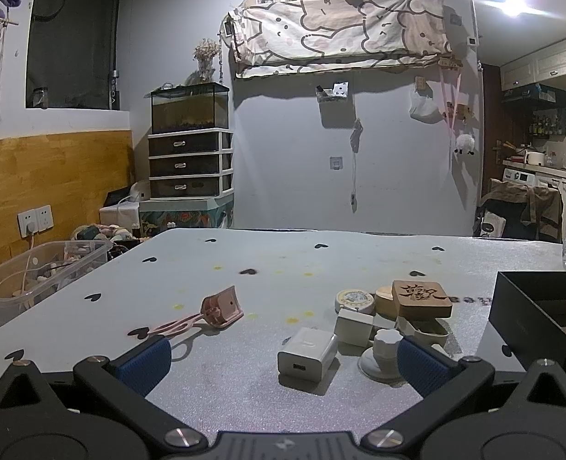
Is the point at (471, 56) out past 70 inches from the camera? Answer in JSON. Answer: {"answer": false}
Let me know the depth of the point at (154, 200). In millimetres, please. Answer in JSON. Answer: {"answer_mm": 1376}
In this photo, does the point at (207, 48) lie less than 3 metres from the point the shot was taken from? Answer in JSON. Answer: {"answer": true}
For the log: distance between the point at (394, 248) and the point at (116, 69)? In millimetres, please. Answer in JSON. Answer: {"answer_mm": 1617}
